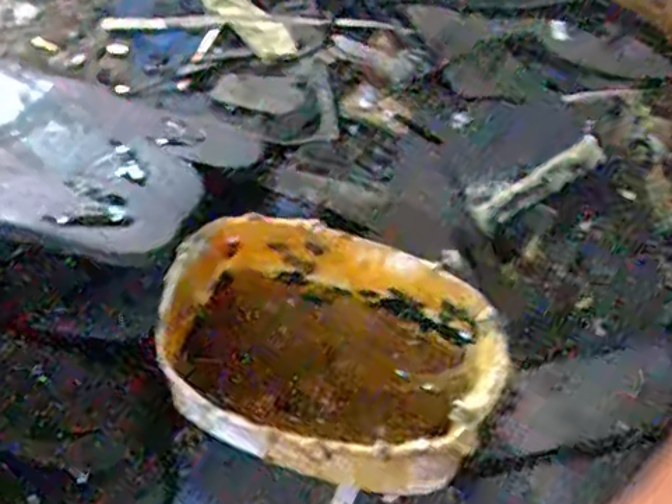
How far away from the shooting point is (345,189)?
0.639 metres

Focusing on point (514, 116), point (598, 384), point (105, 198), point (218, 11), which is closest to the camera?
point (105, 198)

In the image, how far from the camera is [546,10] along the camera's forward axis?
73.3 centimetres

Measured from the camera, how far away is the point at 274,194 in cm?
59.5

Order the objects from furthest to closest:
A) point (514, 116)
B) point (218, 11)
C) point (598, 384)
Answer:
point (218, 11), point (514, 116), point (598, 384)

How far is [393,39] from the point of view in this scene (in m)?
0.695

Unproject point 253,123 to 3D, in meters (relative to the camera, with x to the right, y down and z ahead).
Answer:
(-0.068, -0.106, 0.648)

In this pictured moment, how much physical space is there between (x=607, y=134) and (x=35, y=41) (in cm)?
49.3

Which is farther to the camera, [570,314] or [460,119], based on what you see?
[460,119]

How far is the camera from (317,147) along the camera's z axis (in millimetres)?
650

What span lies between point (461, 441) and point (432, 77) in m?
0.362

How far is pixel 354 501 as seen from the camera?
518mm

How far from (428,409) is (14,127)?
1.152 feet

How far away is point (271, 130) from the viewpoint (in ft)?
2.119

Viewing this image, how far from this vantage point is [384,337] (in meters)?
0.534

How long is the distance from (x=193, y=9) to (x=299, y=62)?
0.381ft

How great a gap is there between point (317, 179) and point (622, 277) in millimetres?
245

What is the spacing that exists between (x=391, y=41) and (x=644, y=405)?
36.4 centimetres

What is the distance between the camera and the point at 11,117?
0.574 metres

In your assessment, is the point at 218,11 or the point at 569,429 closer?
the point at 569,429

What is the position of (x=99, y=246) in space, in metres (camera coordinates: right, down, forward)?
(-0.144, -0.004, 0.486)

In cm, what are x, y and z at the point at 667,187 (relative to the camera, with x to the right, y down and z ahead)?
(25.4, -4.9, 60.6)
